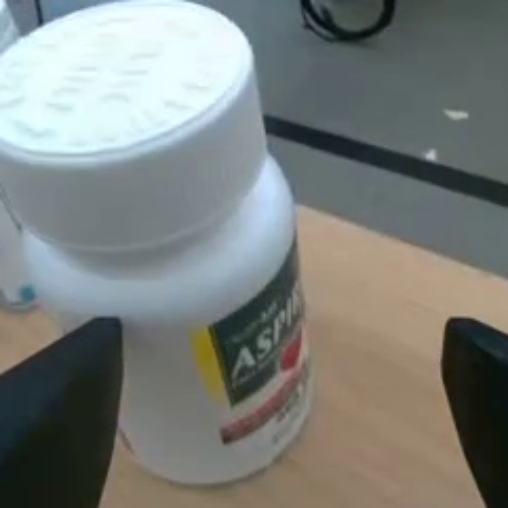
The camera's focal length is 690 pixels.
- What is the distance between the camera and the white bottle?
Options: 0.065 meters | 0.041 meters | 0.104 meters | 0.026 meters
- 0.104 meters
- With the gripper opened to 0.06 meters, will the white bottle fit between the fingers?
Options: No | Yes
- Yes
- real length of the white bottle?
Options: 0.102 meters | 0.168 meters
- 0.102 meters
